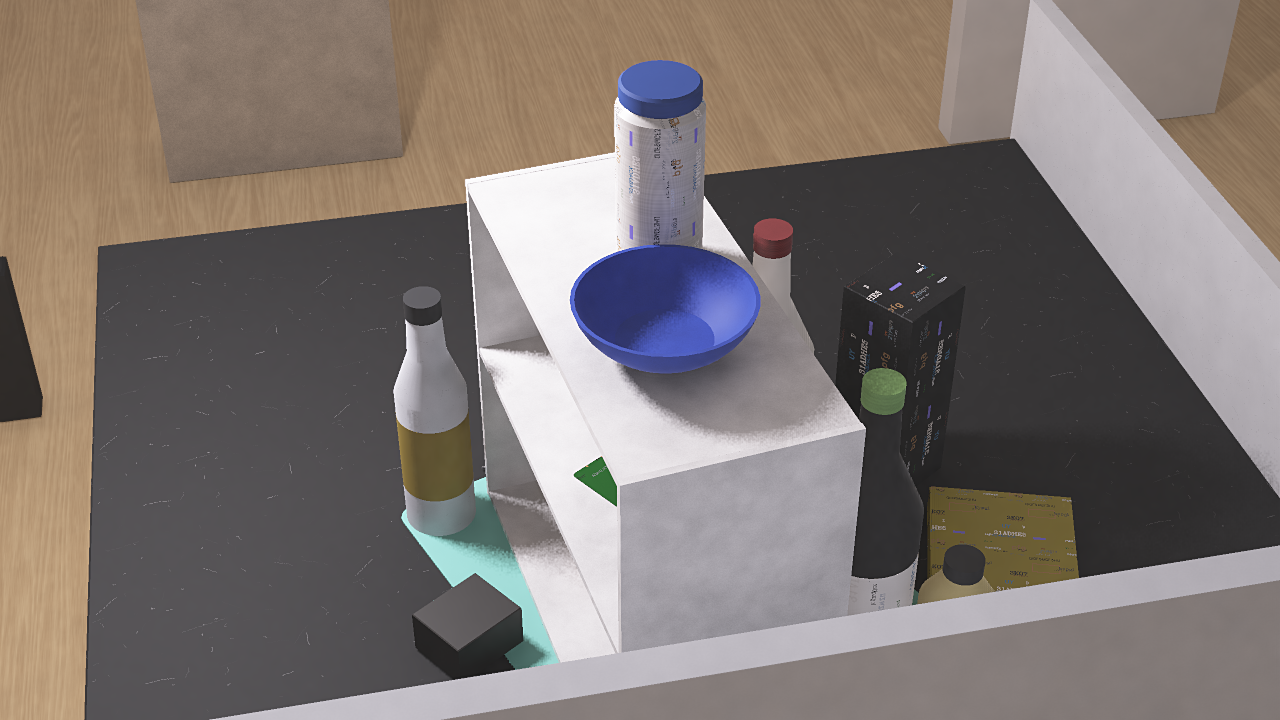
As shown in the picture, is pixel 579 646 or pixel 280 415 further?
pixel 280 415

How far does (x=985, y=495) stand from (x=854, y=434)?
1.418 ft

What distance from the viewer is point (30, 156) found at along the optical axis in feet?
10.437

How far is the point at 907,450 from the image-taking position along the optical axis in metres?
1.555

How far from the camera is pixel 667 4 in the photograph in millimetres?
3640

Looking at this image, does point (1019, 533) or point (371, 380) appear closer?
point (1019, 533)

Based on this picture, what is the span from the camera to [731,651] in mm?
758

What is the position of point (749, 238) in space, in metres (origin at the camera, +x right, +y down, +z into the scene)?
(0.116, -0.128, 1.910)

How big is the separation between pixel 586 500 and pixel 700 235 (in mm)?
219

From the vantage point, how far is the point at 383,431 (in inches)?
65.41

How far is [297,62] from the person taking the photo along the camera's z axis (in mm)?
3022

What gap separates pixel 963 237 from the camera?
1912mm

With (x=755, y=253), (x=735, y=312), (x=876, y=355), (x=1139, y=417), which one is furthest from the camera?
(x=1139, y=417)

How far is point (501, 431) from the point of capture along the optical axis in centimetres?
154.9

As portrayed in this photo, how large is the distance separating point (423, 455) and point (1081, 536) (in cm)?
56.6

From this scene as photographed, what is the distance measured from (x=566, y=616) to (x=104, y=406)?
521mm

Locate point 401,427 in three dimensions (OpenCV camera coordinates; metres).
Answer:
(-0.197, 0.056, 1.490)

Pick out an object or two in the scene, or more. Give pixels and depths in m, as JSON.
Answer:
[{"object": "bottle", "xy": [433, 423], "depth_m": 1.473}]
